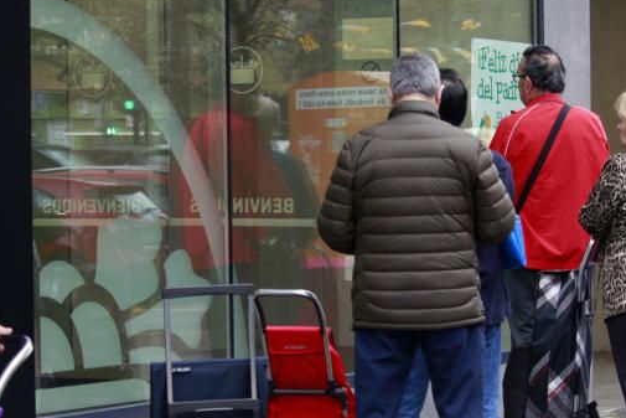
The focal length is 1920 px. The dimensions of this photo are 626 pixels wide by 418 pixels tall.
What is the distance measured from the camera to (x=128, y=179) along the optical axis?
31.4 ft

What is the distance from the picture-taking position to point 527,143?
9579 millimetres

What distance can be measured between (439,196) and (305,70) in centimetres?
334

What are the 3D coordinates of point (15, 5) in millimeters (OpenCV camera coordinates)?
(-1316, -899, 8575)

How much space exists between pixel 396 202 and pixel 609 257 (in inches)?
78.4

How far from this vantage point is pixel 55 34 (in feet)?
30.0

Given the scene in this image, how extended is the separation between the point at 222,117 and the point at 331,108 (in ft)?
3.39

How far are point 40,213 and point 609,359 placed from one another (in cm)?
848

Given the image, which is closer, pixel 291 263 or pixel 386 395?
pixel 386 395

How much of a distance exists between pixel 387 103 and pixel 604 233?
2.48m

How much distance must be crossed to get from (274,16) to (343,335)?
187 cm

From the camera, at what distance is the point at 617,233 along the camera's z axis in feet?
30.2

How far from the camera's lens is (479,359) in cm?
768

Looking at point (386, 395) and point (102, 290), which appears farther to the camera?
point (102, 290)

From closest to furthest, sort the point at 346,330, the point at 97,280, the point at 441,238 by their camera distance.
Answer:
the point at 441,238
the point at 97,280
the point at 346,330

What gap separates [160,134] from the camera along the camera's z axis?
9774 mm

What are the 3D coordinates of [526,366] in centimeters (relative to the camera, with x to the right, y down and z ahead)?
(106, 79, 955)

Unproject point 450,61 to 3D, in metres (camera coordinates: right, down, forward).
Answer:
(0.86, -0.92, 12.01)

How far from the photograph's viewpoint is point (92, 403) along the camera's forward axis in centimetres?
923

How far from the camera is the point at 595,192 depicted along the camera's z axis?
9.21 meters

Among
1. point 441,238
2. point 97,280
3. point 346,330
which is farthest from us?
point 346,330

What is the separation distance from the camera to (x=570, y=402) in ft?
31.2

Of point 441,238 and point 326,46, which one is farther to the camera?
point 326,46
